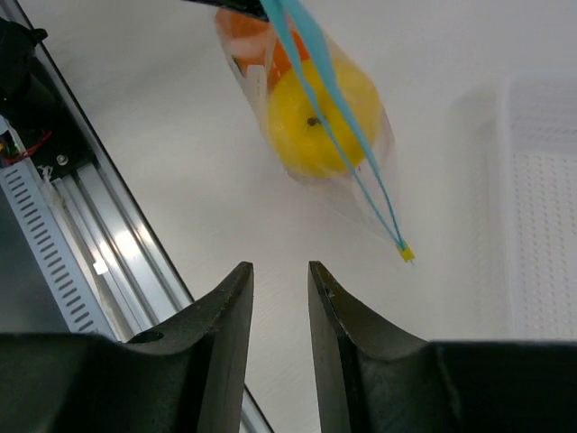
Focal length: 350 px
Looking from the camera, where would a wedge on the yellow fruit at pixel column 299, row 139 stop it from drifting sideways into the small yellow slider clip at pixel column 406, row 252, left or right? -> right
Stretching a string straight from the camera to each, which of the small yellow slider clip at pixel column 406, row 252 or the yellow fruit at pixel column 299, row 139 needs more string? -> the small yellow slider clip
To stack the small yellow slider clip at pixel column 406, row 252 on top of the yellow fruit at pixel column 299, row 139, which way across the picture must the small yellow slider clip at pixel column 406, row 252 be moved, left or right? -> left
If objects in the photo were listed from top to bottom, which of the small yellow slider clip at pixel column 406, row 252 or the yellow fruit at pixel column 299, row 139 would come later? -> the small yellow slider clip
